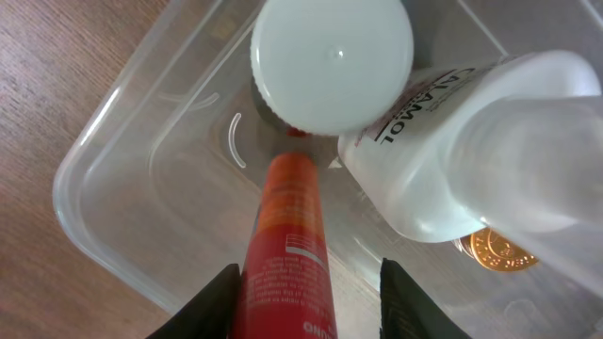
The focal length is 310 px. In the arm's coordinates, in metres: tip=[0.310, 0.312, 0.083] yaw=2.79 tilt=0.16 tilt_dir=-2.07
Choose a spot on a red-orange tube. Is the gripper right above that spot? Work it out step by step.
Red-orange tube: pixel (286, 246)
Spot straight below the gripper: (295, 185)
Offset right in the picture ≈ -0.004 m
Offset up in the picture ≈ 0.013 m, after correcting for the viewing angle (in raw pixels, the point is below the landing spot)
Picture right, in the arm's axes = (cos(yaw), sin(yaw)) = (cos(2.79), sin(2.79)) = (-0.939, 0.344)
Picture up, in the arm's axes = (-sin(yaw), cos(yaw)) = (-0.344, -0.939)
Move = offset right × picture right + offset up × picture up = -0.004 × (-0.939, 0.344) + 0.013 × (-0.344, -0.939) = (-0.001, -0.014) m
Target = tip + move = (0.310, 0.312) + (-0.001, -0.014) = (0.309, 0.298) m
Length of the move = √((-0.001)² + (-0.014)²) = 0.014 m
Lined up (within 0.02 m)? 0.014 < 0.02, so yes
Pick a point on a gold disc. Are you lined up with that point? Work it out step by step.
Gold disc: pixel (495, 250)
Spot straight below the gripper: (295, 185)
Offset right in the picture ≈ 0.087 m
Offset up in the picture ≈ -0.012 m
Picture right, in the arm's axes = (cos(yaw), sin(yaw)) = (cos(2.79), sin(2.79)) = (-0.939, 0.344)
Picture up, in the arm's axes = (-sin(yaw), cos(yaw)) = (-0.344, -0.939)
Move = offset right × picture right + offset up × picture up = 0.087 × (-0.939, 0.344) + (-0.012) × (-0.344, -0.939) = (-0.078, 0.041) m
Target = tip + move = (0.310, 0.312) + (-0.078, 0.041) = (0.232, 0.353) m
Length of the move = √((-0.078)² + 0.041²) = 0.088 m
Lined up (within 0.02 m)? 0.088 ≥ 0.02, so no
